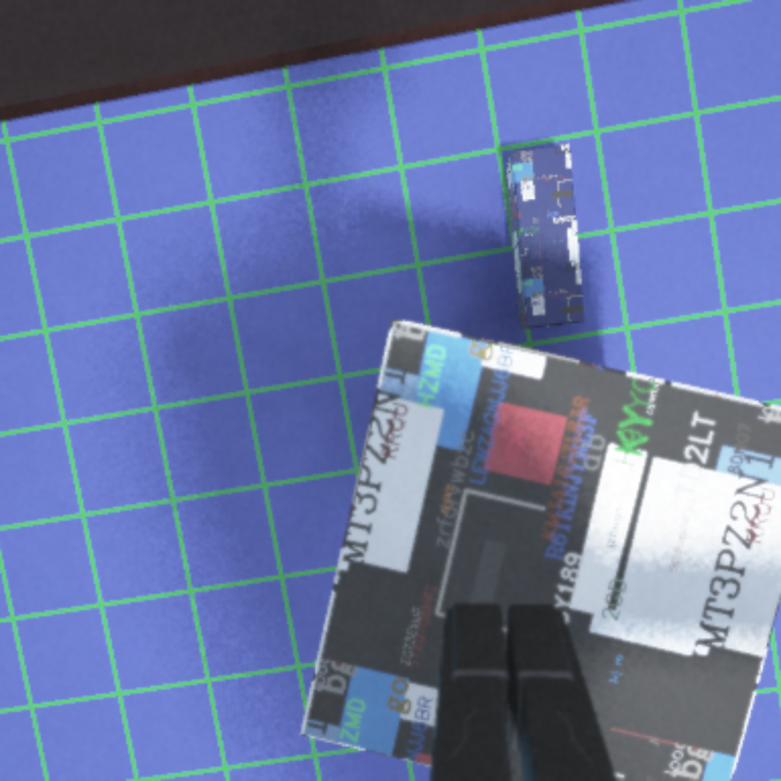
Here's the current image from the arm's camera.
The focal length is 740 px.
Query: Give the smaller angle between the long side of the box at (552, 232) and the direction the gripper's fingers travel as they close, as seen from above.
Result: 83 degrees
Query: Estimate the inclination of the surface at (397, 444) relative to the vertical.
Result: 90 degrees
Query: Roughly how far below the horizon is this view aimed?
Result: 83 degrees
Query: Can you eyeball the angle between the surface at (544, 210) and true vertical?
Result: 90 degrees
